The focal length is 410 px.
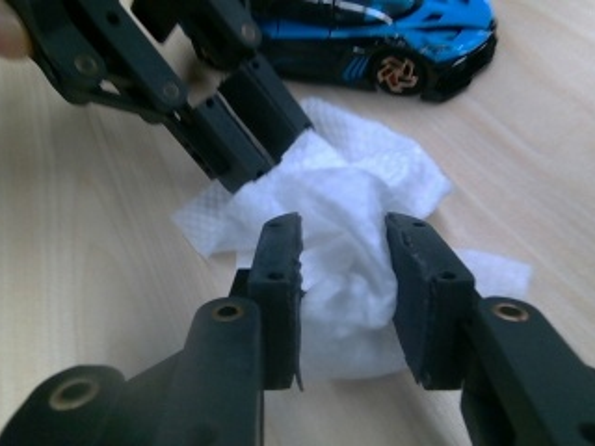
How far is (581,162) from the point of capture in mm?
136

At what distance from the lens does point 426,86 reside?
0.521 ft

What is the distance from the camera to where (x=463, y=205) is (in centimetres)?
13.7

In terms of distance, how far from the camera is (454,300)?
69mm

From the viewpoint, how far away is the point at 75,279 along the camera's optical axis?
0.152 metres

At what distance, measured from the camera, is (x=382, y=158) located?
115mm

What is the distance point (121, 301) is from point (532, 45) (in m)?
0.197

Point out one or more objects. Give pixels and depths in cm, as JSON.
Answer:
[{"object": "blue toy car", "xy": [380, 36], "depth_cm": 15.5}, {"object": "wipe", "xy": [346, 210], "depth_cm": 9.6}]

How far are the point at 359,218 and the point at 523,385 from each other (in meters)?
0.052

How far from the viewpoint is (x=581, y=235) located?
0.123 m

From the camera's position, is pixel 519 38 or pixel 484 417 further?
pixel 519 38

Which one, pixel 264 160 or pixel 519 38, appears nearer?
pixel 264 160

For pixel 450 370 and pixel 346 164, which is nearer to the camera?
pixel 450 370

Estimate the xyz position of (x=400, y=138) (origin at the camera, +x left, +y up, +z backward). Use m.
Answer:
(-0.032, 0.026, -0.125)

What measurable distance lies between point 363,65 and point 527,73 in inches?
2.67

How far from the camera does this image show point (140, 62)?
0.113 metres

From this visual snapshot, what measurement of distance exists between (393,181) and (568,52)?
0.120 metres

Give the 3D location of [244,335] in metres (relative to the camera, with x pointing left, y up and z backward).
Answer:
(0.008, -0.017, -0.063)
